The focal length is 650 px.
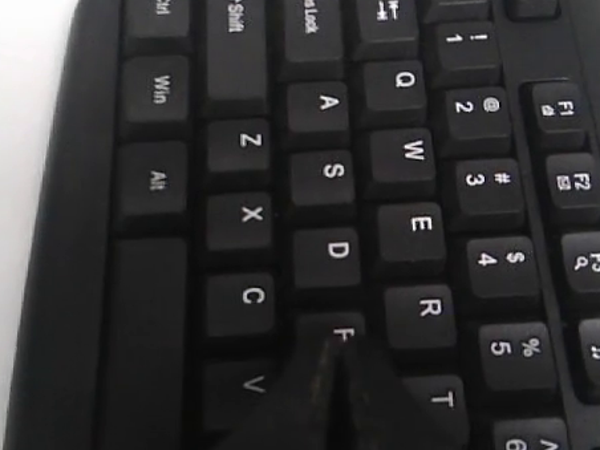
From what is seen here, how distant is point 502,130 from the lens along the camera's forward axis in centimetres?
15.1

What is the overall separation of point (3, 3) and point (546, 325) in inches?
6.68

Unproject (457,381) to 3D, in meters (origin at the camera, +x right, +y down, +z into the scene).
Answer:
(0.032, 0.032, 0.131)

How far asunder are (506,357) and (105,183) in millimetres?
98

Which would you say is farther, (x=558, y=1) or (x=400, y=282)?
(x=558, y=1)

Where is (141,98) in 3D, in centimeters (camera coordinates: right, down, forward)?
(-3.8, -3.0, 16.0)

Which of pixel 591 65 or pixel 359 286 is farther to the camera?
pixel 591 65

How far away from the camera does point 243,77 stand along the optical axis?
16.0 centimetres

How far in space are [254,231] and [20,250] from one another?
0.201 feet

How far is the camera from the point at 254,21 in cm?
16.6

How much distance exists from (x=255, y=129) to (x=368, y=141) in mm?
27

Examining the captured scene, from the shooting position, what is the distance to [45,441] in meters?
0.136

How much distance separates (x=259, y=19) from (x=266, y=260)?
64 millimetres

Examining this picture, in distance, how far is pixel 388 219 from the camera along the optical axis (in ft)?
0.475

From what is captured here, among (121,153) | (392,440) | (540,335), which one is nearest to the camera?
(392,440)

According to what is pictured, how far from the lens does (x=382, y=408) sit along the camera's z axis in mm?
88

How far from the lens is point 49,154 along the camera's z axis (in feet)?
0.535

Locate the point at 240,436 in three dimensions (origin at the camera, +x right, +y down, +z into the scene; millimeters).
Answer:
(-7, 26, 80)

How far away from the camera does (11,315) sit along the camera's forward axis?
0.521ft

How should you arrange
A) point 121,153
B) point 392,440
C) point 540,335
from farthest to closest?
point 121,153 → point 540,335 → point 392,440

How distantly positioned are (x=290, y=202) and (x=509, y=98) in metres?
0.060

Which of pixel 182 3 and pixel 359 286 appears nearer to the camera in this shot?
pixel 359 286

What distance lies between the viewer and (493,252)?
141 mm
